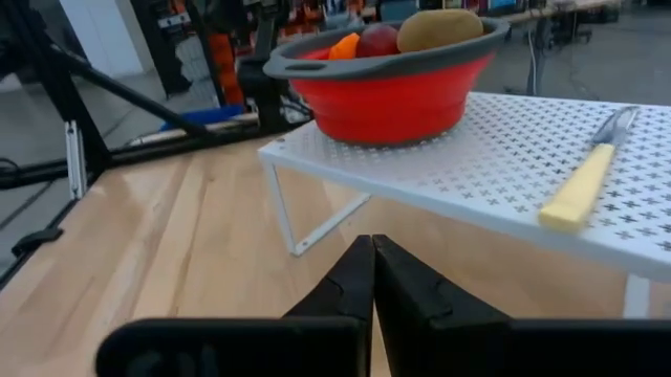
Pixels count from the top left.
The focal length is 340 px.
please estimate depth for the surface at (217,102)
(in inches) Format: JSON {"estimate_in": 114.1}
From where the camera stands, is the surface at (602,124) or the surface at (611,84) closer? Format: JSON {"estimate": "surface at (602,124)"}
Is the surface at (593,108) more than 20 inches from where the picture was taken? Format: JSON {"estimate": false}
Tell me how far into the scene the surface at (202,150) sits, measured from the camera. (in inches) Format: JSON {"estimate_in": 28.7}
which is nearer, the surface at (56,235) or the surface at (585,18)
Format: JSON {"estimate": "surface at (56,235)"}
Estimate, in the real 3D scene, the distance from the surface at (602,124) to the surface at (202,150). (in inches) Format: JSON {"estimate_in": 26.8}
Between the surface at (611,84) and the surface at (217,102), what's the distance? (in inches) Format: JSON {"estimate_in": 137.0}
